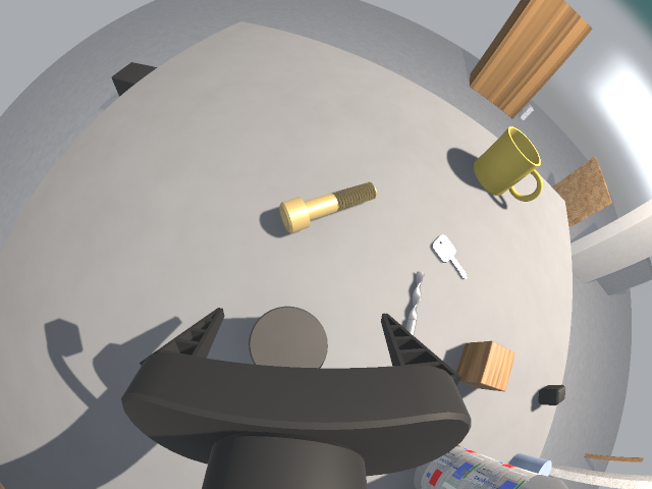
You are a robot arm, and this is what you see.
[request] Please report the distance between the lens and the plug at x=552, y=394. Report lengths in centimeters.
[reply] 20.9 cm
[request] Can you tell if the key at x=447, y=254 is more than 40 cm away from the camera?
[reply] nope
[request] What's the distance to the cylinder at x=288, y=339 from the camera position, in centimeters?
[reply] 14.4 cm
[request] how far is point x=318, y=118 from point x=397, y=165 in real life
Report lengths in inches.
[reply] 4.8 in
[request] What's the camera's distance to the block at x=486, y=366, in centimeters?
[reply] 19.2 cm
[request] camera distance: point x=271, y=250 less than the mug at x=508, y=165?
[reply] yep
